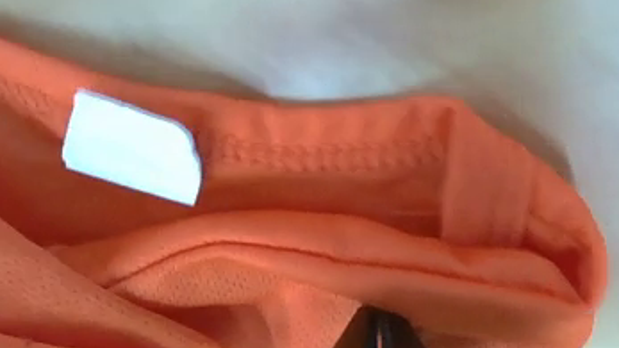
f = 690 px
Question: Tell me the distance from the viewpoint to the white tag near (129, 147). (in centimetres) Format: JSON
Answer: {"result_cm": 13.2}

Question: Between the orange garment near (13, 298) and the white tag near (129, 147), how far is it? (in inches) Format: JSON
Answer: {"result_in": 1.5}

